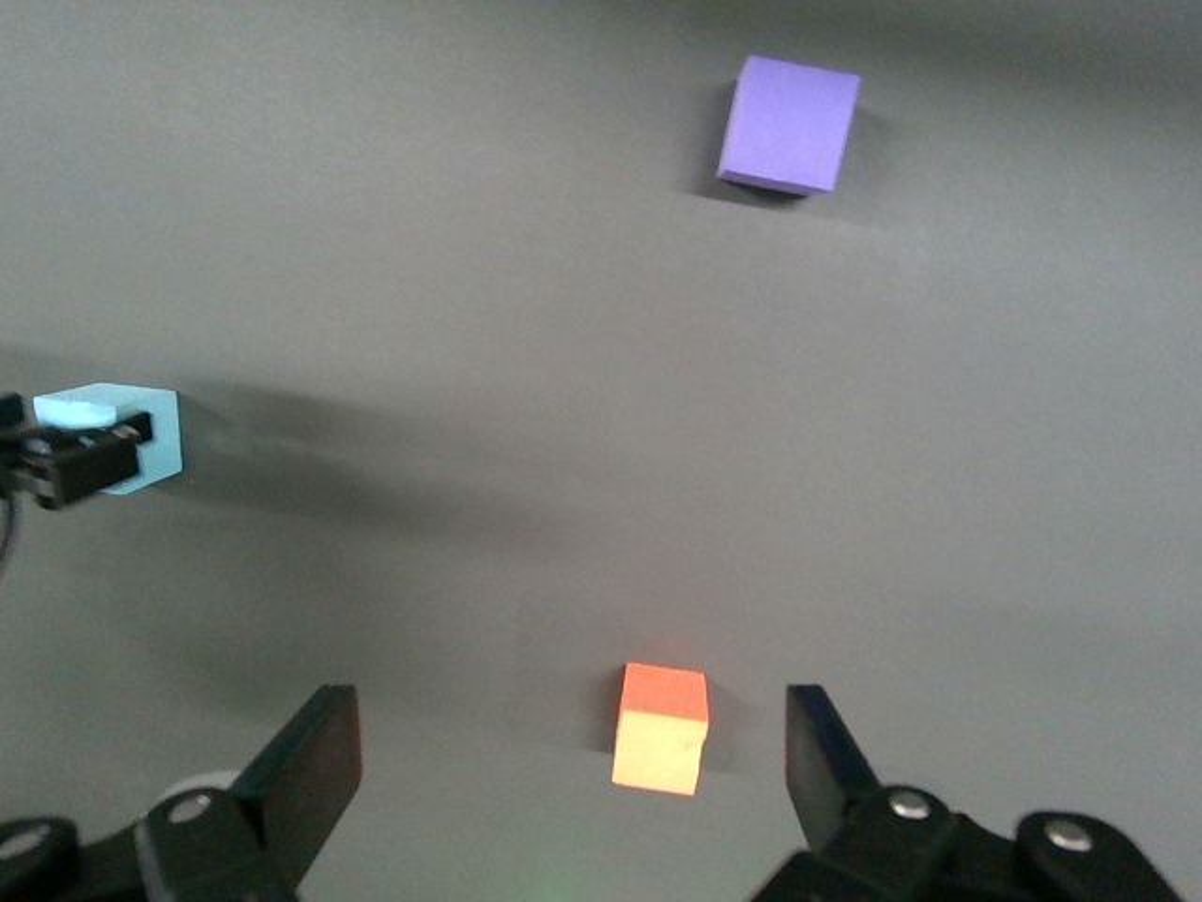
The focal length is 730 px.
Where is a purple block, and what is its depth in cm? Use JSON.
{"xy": [791, 124], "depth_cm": 39.9}
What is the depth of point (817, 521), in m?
0.520
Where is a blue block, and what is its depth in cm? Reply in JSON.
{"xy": [166, 436], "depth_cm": 51.9}
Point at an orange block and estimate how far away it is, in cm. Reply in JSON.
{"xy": [658, 730], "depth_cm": 50.8}
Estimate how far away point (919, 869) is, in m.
0.092
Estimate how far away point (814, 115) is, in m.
0.396
